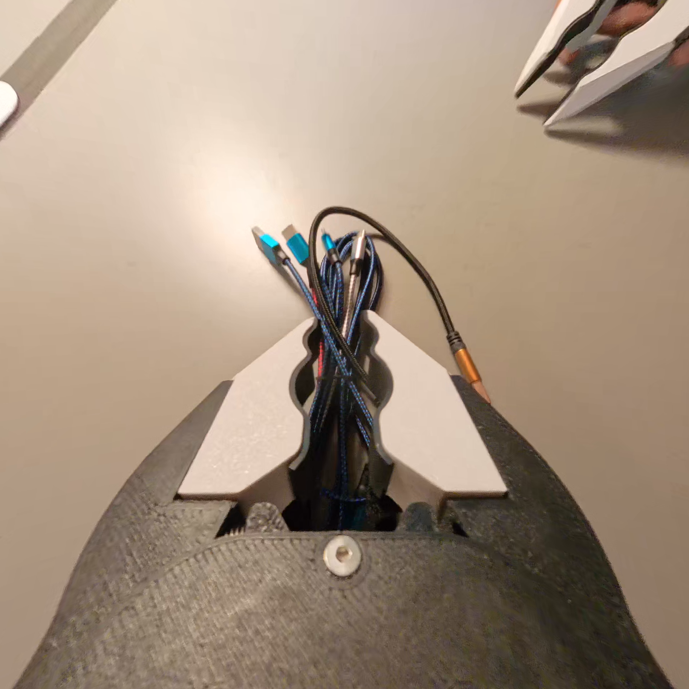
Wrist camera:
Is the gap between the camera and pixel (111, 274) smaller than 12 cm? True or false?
False.
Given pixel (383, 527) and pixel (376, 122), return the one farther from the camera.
pixel (376, 122)
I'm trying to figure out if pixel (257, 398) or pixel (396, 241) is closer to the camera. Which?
pixel (257, 398)
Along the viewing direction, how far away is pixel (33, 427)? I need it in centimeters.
16.1
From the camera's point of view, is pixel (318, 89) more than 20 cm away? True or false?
True.
